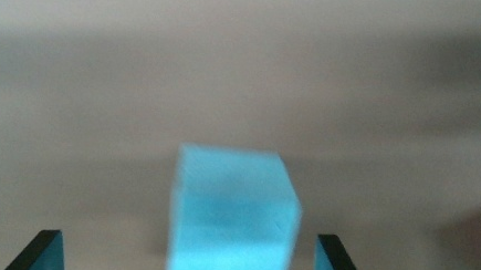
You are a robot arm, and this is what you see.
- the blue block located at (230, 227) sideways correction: 17mm right
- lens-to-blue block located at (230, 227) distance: 206mm
